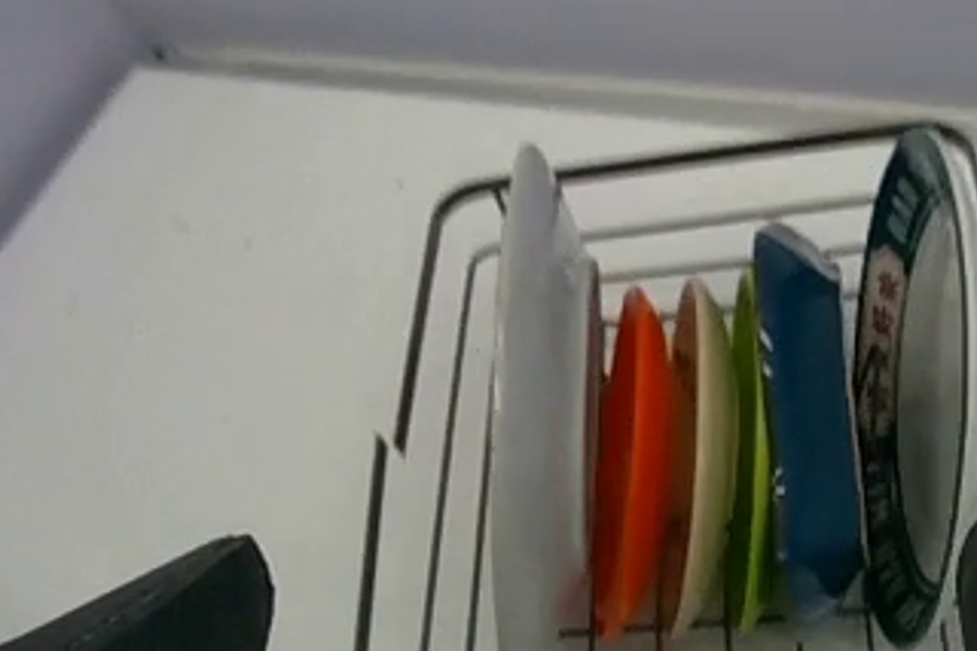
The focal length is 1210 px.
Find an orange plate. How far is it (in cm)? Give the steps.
Location: (630, 490)
Endpoints: (622, 629), (645, 293)
Size in the image = √((645 - 622)² + (629 - 293)²) = 337 px
Physical size ≈ 12.5 cm
Distance from the camera = focal length × physical size / size in the image = 1210 × 12.5 / 337 = 44.9 cm
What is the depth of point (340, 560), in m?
0.596
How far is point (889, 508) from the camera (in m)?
0.480
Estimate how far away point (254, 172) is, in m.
0.771
